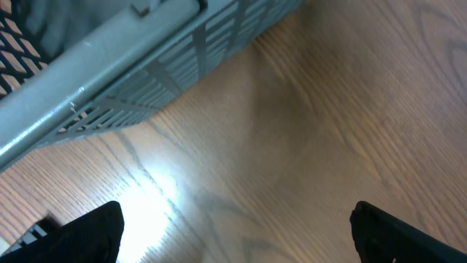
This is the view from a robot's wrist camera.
<question>For the grey basket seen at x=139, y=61, give the up-or-down offset from the gripper's boresight in the wrist image.
a) up: 6 cm
b) down: 6 cm</question>
<answer>a</answer>
<question>Does the end effector have to travel left to line up with the grey basket?
a) Yes
b) No</question>
<answer>a</answer>
